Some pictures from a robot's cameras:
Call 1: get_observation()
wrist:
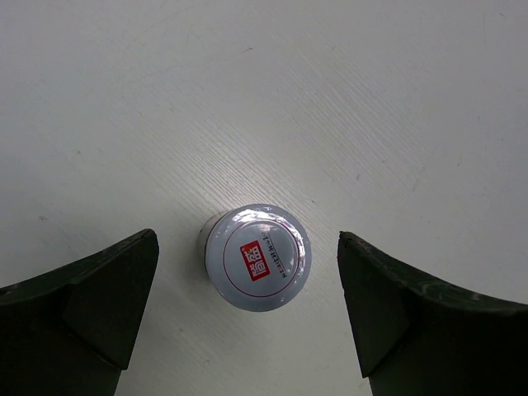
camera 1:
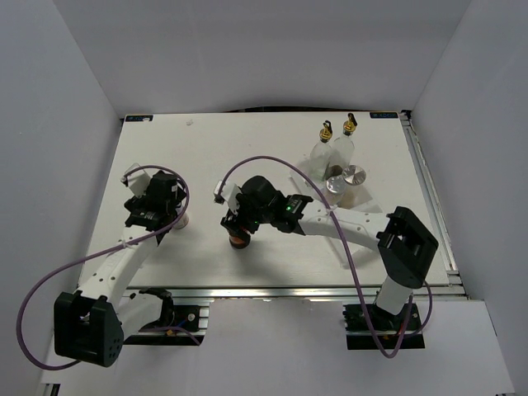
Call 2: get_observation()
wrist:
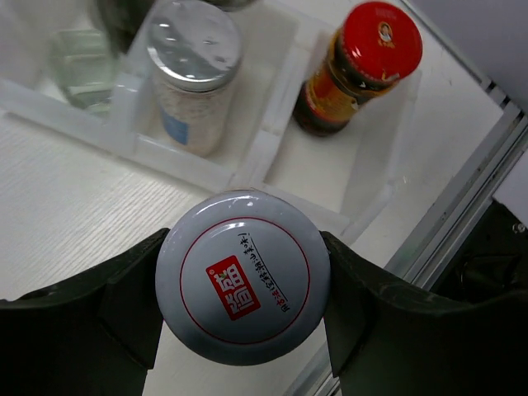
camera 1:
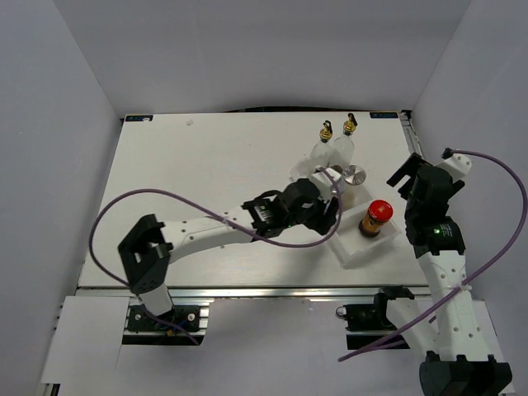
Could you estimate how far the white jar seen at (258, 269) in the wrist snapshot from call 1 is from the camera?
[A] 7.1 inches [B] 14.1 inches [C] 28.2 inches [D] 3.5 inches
[A] 7.1 inches
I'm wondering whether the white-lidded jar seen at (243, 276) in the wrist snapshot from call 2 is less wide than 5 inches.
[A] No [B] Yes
[B] Yes
